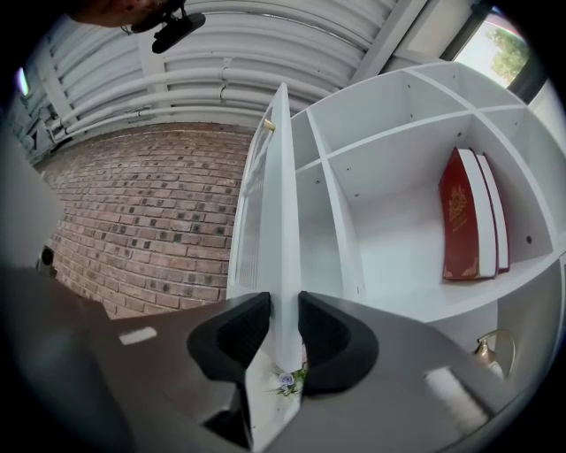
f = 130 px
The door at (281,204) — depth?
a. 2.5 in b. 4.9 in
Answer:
b
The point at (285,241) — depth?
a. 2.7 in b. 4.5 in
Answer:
b
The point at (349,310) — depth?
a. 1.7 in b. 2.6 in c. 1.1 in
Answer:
b
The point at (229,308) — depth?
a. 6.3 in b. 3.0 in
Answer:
b
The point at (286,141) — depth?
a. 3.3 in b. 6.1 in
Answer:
b
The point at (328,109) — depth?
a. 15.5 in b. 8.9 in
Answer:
a
